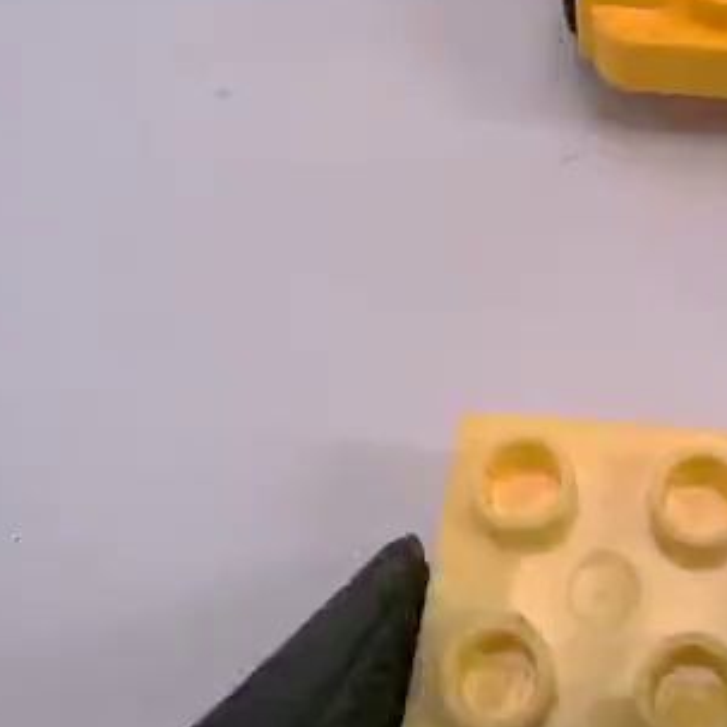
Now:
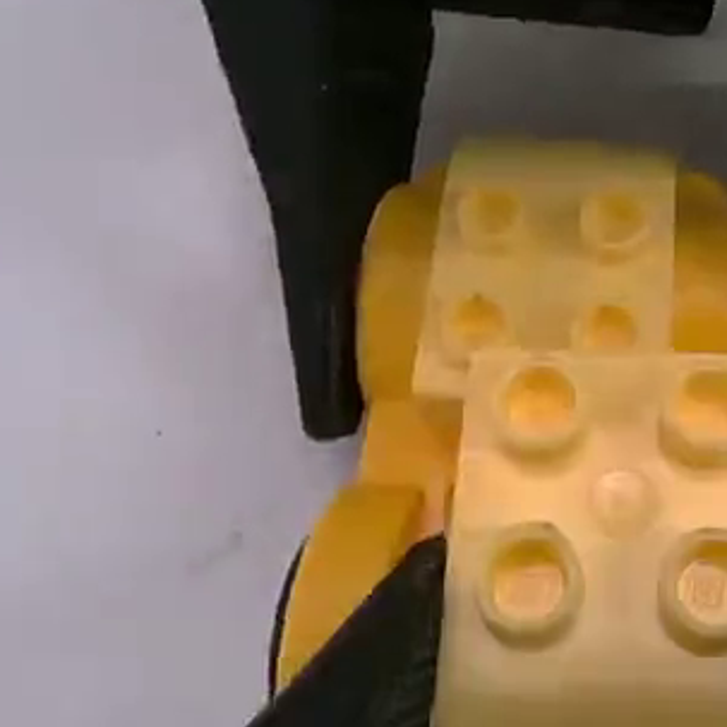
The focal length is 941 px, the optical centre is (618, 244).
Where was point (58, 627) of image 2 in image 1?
[323, 27]
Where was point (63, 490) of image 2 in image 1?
out of view
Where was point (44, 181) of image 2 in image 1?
out of view
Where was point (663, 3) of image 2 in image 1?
out of view
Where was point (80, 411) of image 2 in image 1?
out of view
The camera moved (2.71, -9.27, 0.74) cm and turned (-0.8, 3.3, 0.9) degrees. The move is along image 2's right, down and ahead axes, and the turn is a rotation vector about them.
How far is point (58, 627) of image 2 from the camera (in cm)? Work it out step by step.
In image 1: (323, 27)
Lens distortion: too large to triangulate
Depth by eye ≈ 13.8 cm
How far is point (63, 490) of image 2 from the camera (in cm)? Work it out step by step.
In image 1: out of view, so can't triangulate
Depth by eye ≈ 14.8 cm
